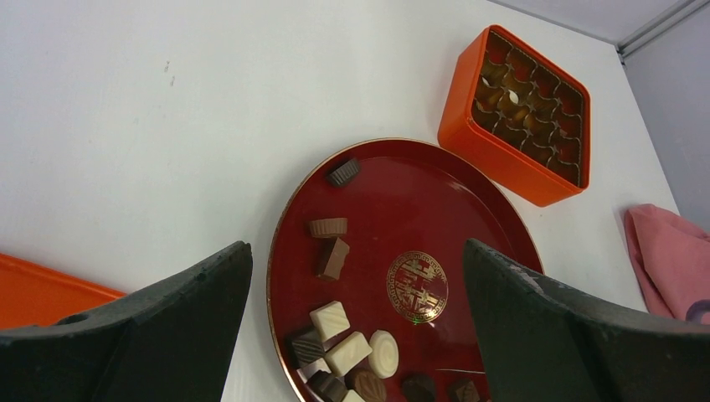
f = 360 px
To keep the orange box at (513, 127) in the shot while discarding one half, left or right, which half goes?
Left.
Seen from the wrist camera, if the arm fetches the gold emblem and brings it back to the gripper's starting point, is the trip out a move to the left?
No.
